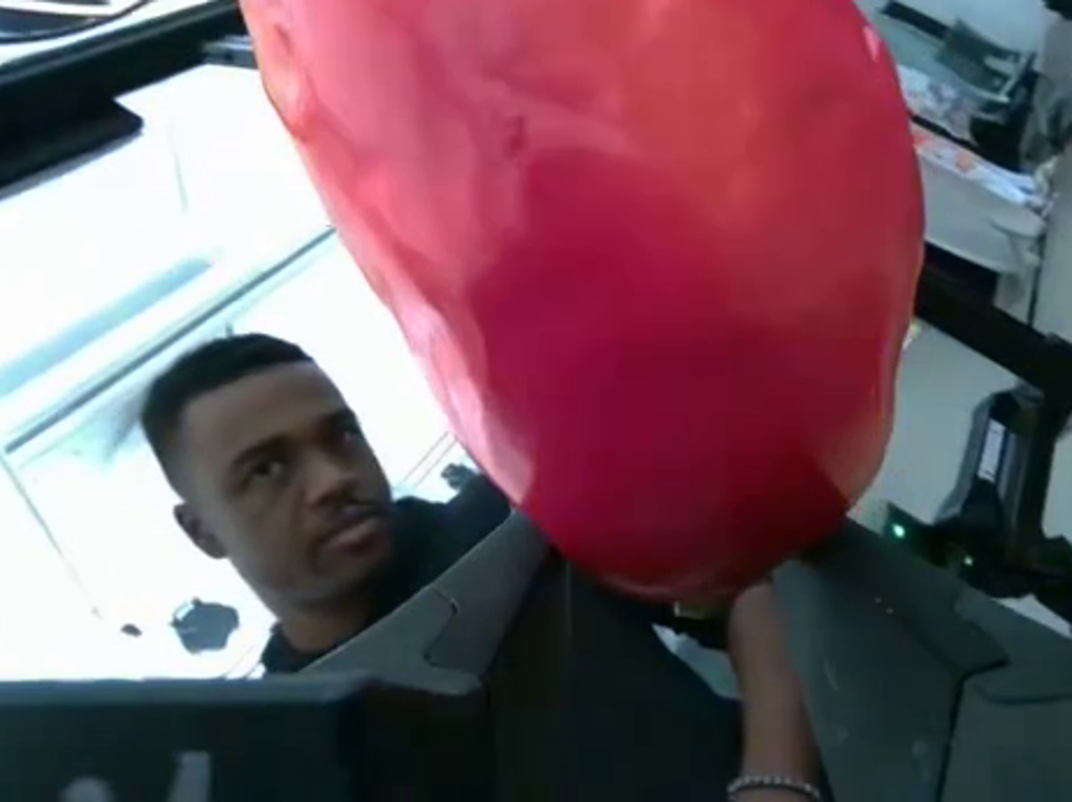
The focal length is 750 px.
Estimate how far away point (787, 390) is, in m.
0.073
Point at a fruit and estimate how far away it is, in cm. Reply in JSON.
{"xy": [616, 244], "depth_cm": 6.6}
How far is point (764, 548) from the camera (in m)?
0.084
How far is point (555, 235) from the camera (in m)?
0.067
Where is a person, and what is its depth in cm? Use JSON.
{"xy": [291, 513], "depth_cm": 60.5}
